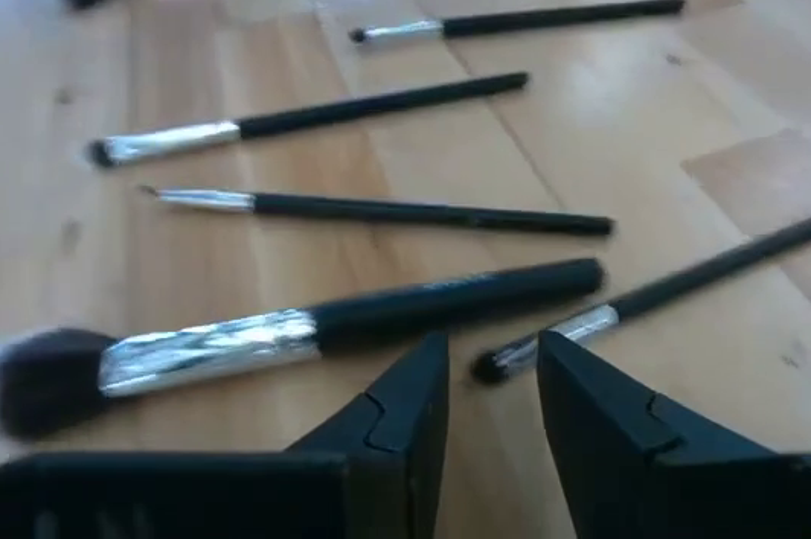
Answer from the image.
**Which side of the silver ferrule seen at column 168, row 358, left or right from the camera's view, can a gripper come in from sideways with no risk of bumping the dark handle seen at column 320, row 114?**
Left

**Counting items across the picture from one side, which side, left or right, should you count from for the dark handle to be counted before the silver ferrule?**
Right

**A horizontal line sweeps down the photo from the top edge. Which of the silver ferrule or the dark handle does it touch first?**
The dark handle

